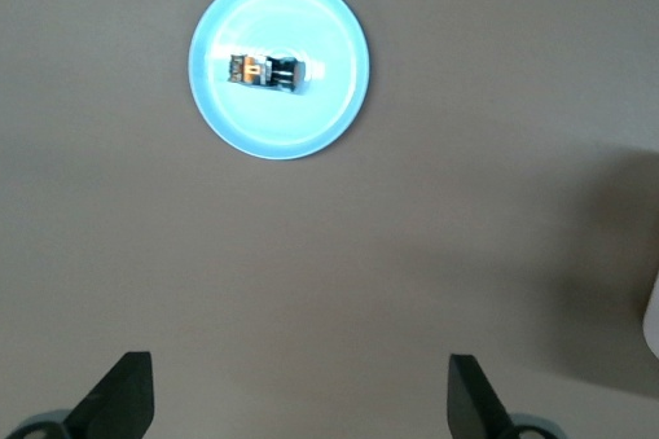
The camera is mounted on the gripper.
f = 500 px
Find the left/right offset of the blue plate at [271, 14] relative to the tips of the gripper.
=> That's 0.05 meters to the left.
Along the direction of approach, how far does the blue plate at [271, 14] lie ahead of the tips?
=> Around 0.37 meters to go.
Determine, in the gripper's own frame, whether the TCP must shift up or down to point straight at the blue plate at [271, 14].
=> Move the gripper up.
